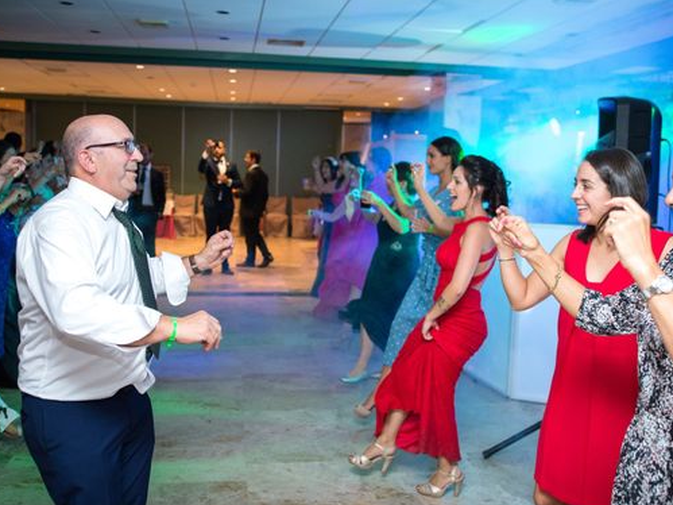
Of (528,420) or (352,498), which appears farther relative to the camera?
(528,420)

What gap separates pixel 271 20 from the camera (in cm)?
719

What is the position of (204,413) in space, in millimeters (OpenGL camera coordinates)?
(-780, -951, -4064)

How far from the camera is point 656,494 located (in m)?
1.55

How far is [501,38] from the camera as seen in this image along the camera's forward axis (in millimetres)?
7805

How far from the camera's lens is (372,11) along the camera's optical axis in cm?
664

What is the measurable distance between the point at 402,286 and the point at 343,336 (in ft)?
4.55

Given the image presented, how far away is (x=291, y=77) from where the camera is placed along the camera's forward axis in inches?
459

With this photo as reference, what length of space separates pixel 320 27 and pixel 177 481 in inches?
218

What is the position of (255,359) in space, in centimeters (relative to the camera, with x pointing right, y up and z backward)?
(-62, -82, -527)

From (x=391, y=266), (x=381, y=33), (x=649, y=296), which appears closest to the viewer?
(x=649, y=296)

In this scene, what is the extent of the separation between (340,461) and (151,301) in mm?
1767

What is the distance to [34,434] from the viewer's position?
6.14 ft

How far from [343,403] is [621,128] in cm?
224

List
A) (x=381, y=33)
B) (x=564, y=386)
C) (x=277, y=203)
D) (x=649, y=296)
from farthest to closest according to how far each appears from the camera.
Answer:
(x=277, y=203) → (x=381, y=33) → (x=564, y=386) → (x=649, y=296)

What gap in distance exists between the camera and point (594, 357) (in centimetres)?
209

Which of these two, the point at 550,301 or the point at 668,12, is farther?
the point at 668,12

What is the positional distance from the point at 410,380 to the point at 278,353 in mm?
2462

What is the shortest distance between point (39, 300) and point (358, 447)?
225 cm

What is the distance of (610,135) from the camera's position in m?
3.62

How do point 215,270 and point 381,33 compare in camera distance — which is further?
point 215,270

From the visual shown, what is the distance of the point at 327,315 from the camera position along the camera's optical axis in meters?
6.81

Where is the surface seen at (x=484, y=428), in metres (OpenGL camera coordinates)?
(0.86, -1.02, -4.07)
